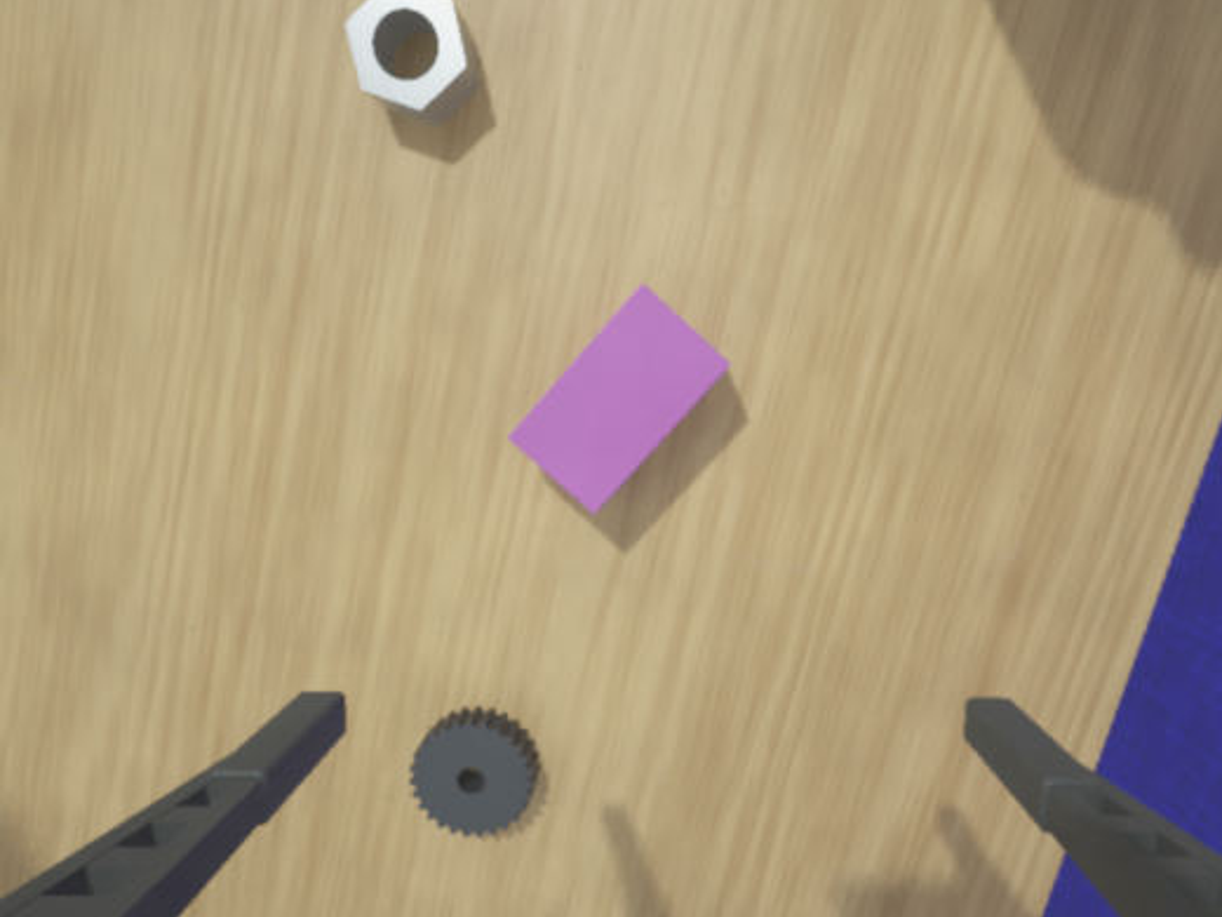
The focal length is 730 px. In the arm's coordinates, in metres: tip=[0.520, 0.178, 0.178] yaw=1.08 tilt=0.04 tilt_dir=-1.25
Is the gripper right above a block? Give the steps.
Block: at (619, 398)
Spot straight below the gripper: (667, 533)
Offset right in the picture ≈ -0.014 m
Offset up in the picture ≈ 0.048 m
Picture right, in the arm's axes = (cos(yaw), sin(yaw)) = (cos(1.08), sin(1.08)) = (0.471, 0.882)
Picture up, in the arm's axes = (-sin(yaw), cos(yaw)) = (-0.882, 0.471)
Move = offset right · picture right + offset up · picture up = -0.014 · (0.471, 0.882) + 0.048 · (-0.882, 0.471) = (-0.049, 0.010) m
New position = tip + move = (0.520, 0.178) + (-0.049, 0.010) = (0.471, 0.188) m
Length of the move = √((-0.049)² + 0.010²) = 0.050 m
Lined up (within 0.02 m)? 0.050 ≥ 0.02, so no
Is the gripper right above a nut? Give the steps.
Nut: at (386, 36)
Spot straight below the gripper: (667, 533)
Offset right in the picture ≈ -0.087 m
Offset up in the picture ≈ 0.156 m
Picture right, in the arm's axes = (cos(yaw), sin(yaw)) = (cos(1.08), sin(1.08)) = (0.471, 0.882)
Picture up, in the arm's axes = (-sin(yaw), cos(yaw)) = (-0.882, 0.471)
Move = offset right · picture right + offset up · picture up = -0.087 · (0.471, 0.882) + 0.156 · (-0.882, 0.471) = (-0.179, -0.003) m
New position = tip + move = (0.520, 0.178) + (-0.179, -0.003) = (0.341, 0.175) m
Length of the move = √((-0.179)² + (-0.003)²) = 0.179 m
Lined up (within 0.02 m)? 0.179 ≥ 0.02, so no
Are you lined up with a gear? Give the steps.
Gear: at (468, 788)
Spot straight below the gripper: (667, 533)
Offset right in the picture ≈ -0.070 m
Offset up in the picture ≈ -0.090 m
Picture right, in the arm's axes = (cos(yaw), sin(yaw)) = (cos(1.08), sin(1.08)) = (0.471, 0.882)
Picture up, in the arm's axes = (-sin(yaw), cos(yaw)) = (-0.882, 0.471)
Move = offset right · picture right + offset up · picture up = -0.070 · (0.471, 0.882) + (-0.090) · (-0.882, 0.471) = (0.046, -0.104) m
New position = tip + move = (0.520, 0.178) + (0.046, -0.104) = (0.566, 0.074) m
Length of the move = √(0.046² + (-0.104)²) = 0.114 m
Lined up (within 0.02 m)? 0.114 ≥ 0.02, so no
